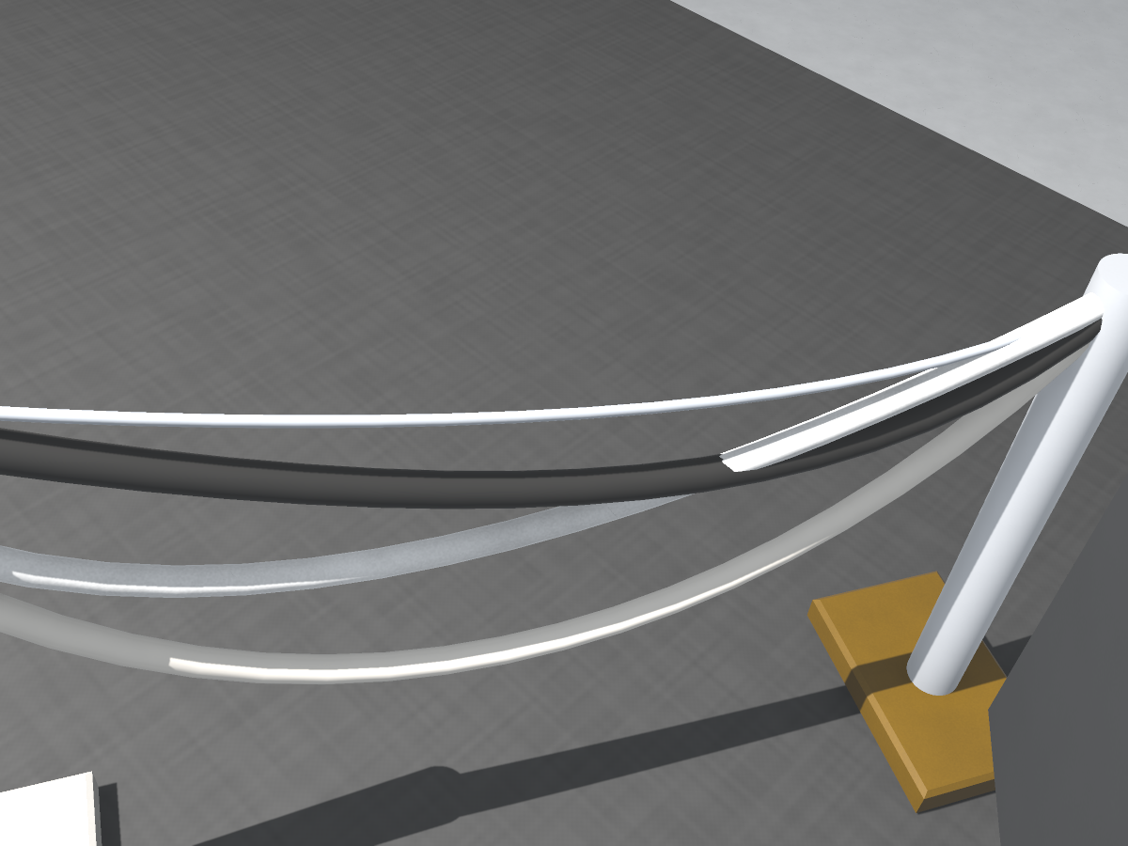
How far is the spot at pixel 456,661 from where the picture was taken (inches)? Just the number. -> 14.7
How far off is the spot at pixel 752,595 from whoever took this picture (inches)? Just the number. -> 20.9
Which is closest to the camera between the spot at pixel 424,656 and the spot at pixel 981,719? -> spot at pixel 424,656
Compared with the spot at pixel 106,603, is the spot at pixel 839,298 farther from the camera? -> Yes.
Distance between the spot at pixel 752,595 and the spot at pixel 934,805 please
(in inches) Just the number. -> 4.5
How distant is the spot at pixel 424,656 from the spot at pixel 456,661 (inches)? Just the number. -> 0.4
Let me know the depth of the spot at pixel 934,805. (in inches) Just the number. -> 18.2
What's the 3D distance the spot at pixel 839,298 to the spot at pixel 981,719 (inches)? Just the number. -> 11.0
